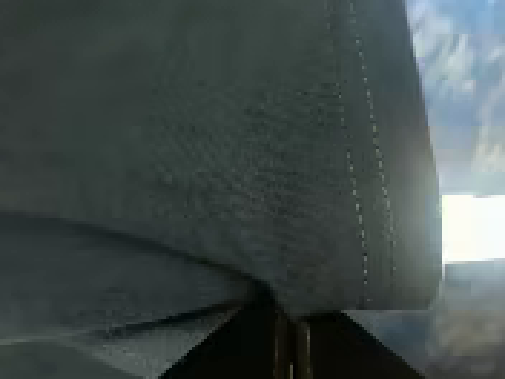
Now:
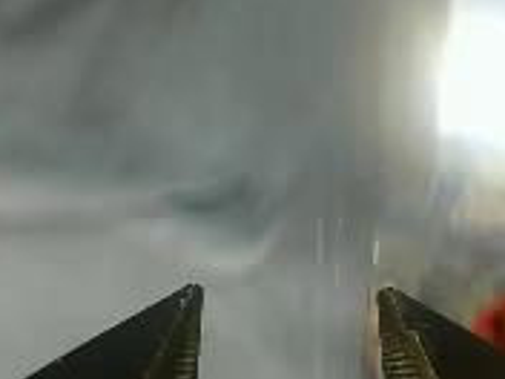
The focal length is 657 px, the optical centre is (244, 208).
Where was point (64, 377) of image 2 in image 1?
on the gripper
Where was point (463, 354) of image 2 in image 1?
on the gripper
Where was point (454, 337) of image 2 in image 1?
on the gripper
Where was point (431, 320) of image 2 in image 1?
on the gripper
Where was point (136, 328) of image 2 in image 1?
on the gripper
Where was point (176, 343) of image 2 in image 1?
on the gripper
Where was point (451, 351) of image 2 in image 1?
on the gripper
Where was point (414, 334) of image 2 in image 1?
on the gripper
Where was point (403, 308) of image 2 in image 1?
on the gripper
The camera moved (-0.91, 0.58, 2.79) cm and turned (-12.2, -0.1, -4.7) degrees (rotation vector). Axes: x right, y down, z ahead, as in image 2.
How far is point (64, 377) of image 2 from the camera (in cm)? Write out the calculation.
Match in image 1: it moves with the camera, so can't triangulate
Depth by eye ≈ 11.1 cm
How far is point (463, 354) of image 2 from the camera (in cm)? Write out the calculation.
Match in image 1: it moves with the camera, so can't triangulate
Depth by eye ≈ 12.3 cm
